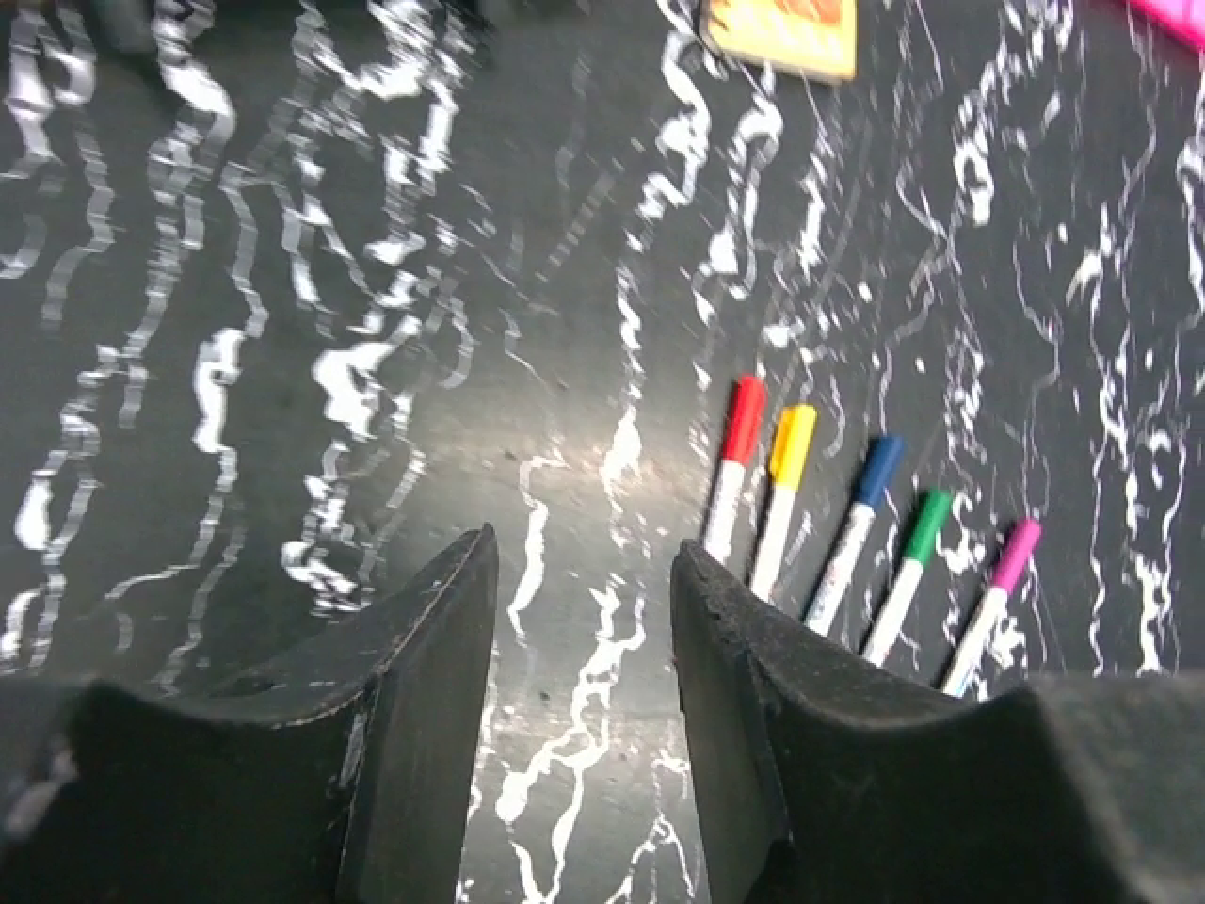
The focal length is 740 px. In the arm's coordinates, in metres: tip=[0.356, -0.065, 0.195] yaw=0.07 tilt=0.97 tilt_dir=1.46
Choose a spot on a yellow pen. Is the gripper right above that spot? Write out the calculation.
Yellow pen: pixel (797, 424)
Going straight down, the gripper lands at: (481, 530)
Offset right in the image: about 0.148 m
Offset up in the image: about 0.052 m
Image right, in the arm's axes = (cos(yaw), sin(yaw)) = (cos(0.07), sin(0.07)) = (0.998, 0.070)
Image up, in the arm's axes = (-sin(yaw), cos(yaw)) = (-0.070, 0.998)
Move = offset right * image right + offset up * image up = 0.148 * (0.998, 0.070) + 0.052 * (-0.070, 0.998) = (0.144, 0.062) m
Goal = tip + move = (0.356, -0.065) + (0.144, 0.062) = (0.500, -0.003) m
Distance to move = sqrt(0.144^2 + 0.062^2) = 0.157 m
Lined up (within 0.02 m)? 0.157 >= 0.02, so no
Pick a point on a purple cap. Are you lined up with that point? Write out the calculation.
Purple cap: pixel (1027, 532)
Going straight down, the gripper lands at: (481, 530)
Offset right in the image: about 0.283 m
Offset up in the image: about 0.000 m
Image right, in the arm's axes = (cos(yaw), sin(yaw)) = (cos(0.07), sin(0.07)) = (0.998, 0.070)
Image up, in the arm's axes = (-sin(yaw), cos(yaw)) = (-0.070, 0.998)
Move = offset right * image right + offset up * image up = 0.283 * (0.998, 0.070) + 0.000 * (-0.070, 0.998) = (0.282, 0.020) m
Goal = tip + move = (0.356, -0.065) + (0.282, 0.020) = (0.638, -0.045) m
Distance to move = sqrt(0.282^2 + 0.020^2) = 0.283 m
Lined up (within 0.02 m)? 0.283 >= 0.02, so no
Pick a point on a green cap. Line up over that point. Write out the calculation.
Green cap: pixel (923, 541)
Going straight down, the gripper lands at: (481, 530)
Offset right in the image: about 0.218 m
Offset up in the image: about -0.004 m
Image right, in the arm's axes = (cos(yaw), sin(yaw)) = (cos(0.07), sin(0.07)) = (0.998, 0.070)
Image up, in the arm's axes = (-sin(yaw), cos(yaw)) = (-0.070, 0.998)
Move = offset right * image right + offset up * image up = 0.218 * (0.998, 0.070) + (-0.004) * (-0.070, 0.998) = (0.218, 0.011) m
Goal = tip + move = (0.356, -0.065) + (0.218, 0.011) = (0.574, -0.054) m
Distance to move = sqrt(0.218^2 + 0.011^2) = 0.218 m
Lined up before the move (within 0.02 m)? 0.218 >= 0.02, so no
